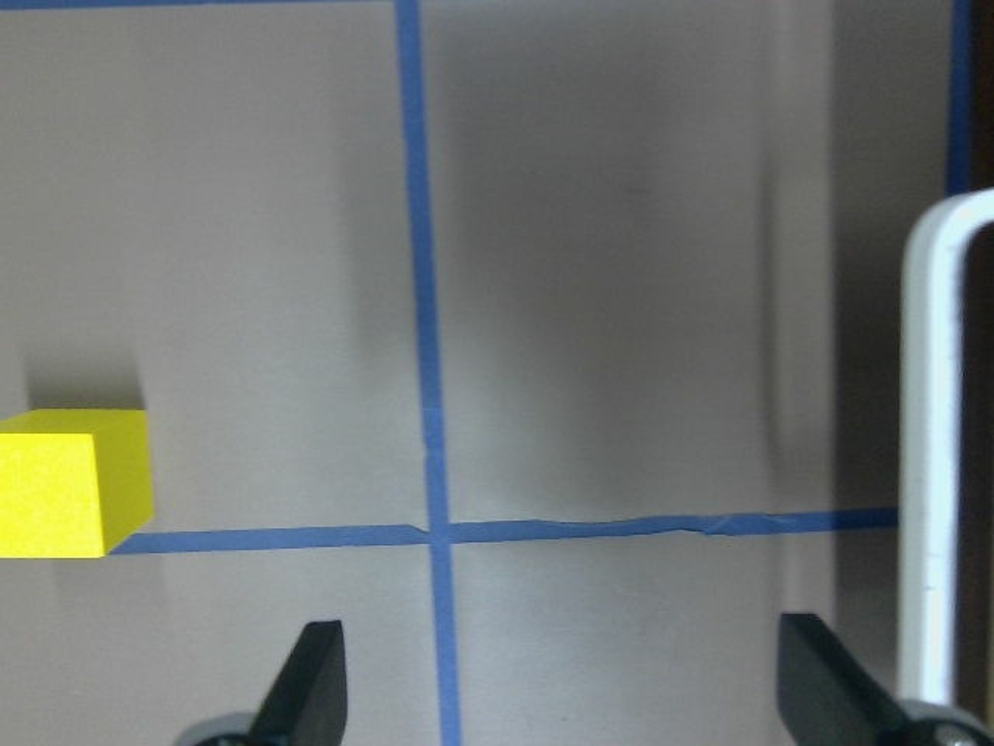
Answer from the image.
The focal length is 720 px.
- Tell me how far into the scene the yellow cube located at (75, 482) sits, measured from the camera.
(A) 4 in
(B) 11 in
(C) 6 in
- B
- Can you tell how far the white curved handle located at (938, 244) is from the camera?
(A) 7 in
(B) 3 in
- A
